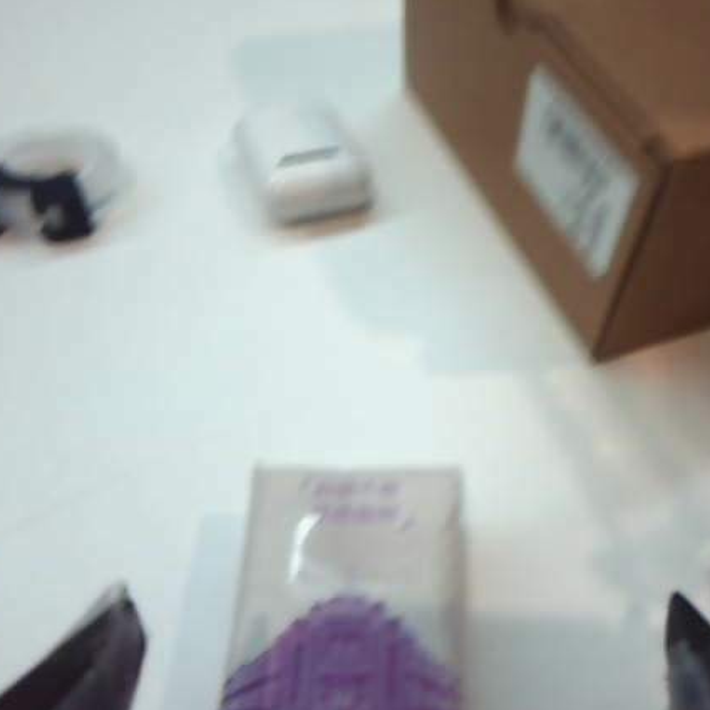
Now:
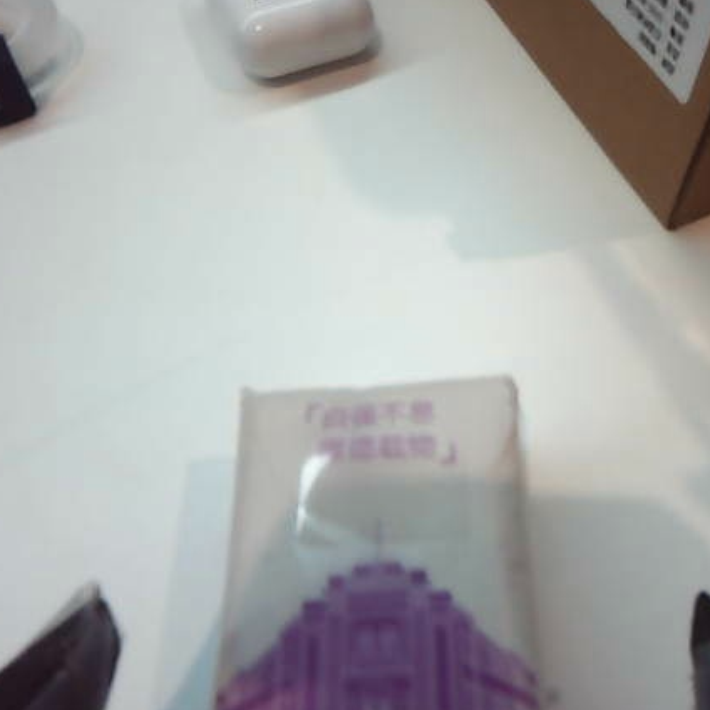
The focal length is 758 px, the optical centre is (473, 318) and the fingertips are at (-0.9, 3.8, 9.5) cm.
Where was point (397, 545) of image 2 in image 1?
[364, 583]
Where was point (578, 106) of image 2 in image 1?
[529, 264]
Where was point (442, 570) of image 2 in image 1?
[396, 603]
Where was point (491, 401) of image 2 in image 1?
[441, 484]
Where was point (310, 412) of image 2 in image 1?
[306, 484]
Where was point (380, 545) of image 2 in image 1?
[352, 582]
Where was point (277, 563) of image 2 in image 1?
[274, 591]
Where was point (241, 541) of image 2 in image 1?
[250, 573]
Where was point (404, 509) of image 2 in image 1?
[371, 558]
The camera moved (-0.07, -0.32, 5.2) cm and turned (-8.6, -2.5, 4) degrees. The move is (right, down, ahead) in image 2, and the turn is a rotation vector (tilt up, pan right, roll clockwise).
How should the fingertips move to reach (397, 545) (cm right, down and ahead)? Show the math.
Match in image 1: (364, 583)
Lens distortion: small
Corrected for the turn = (364, 583) rotated by (8.6, 2.5, -4) degrees = (415, 465)
Disparity in y = 465 - 545 = -80 px
Pixels from centre = 465 - 318 = 147 px
Depth = (focal length * move down - pixels from centre * move ahead) / disparity = (758 * (-0.32) - 147 * 5.2) / (-80) = (-242.56 - 764.4) / (-80) = -1006.96 / (-80) = 12.6 cm
Right of the camera = (x - centre x) * depth / focal length = (397 - 473) * 12.6 / 758 = -1.3 cm
Down from the camera = (y - centre y) * depth / focal length = (545 - 318) * 12.6 / 758 = 3.8 cm
Offset = (right, down, depth) - fingertips = (-1.3, 3.8, 12.6) - (-0.9, 3.8, 9.5) = (-0.4, 0.0, 3.1) cm
Between the fingers? no
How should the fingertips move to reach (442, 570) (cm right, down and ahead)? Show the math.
Match in image 1: (396, 603)
Lens distortion: small
Corrected for the turn = (396, 603) rotated by (8.6, 2.5, -4) degrees = (447, 482)
Disparity in y = 482 - 570 = -88 px
Pixels from centre = 482 - 318 = 164 px
Depth = (focal length * move down - pixels from centre * move ahead) / disparity = (758 * (-0.32) - 164 * 5.2) / (-88) = (-242.56 - 852.8) / (-88) = -1095.36 / (-88) = 12.4 cm
Right of the camera = (x - centre x) * depth / focal length = (442 - 473) * 12.4 / 758 = -0.5 cm
Down from the camera = (y - centre y) * depth / focal length = (570 - 318) * 12.4 / 758 = 4.1 cm
Offset = (right, down, depth) - fingertips = (-0.5, 4.1, 12.4) - (-0.9, 3.8, 9.5) = (0.4, 0.3, 2.9) cm
Between the fingers? no
